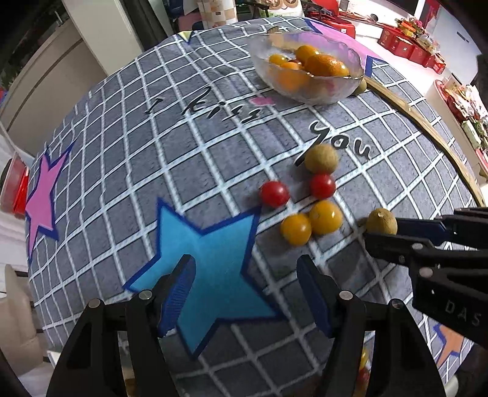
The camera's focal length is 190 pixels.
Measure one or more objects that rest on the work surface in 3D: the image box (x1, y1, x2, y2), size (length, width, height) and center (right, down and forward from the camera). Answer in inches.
red cherry tomato: [310, 174, 336, 200]; [0.7, 0.7, 0.6]; [2.3, -0.3, 5.3] in
red cherry tomato: [260, 181, 290, 208]; [0.8, 0.7, 0.6]; [0.9, -0.1, 5.3] in

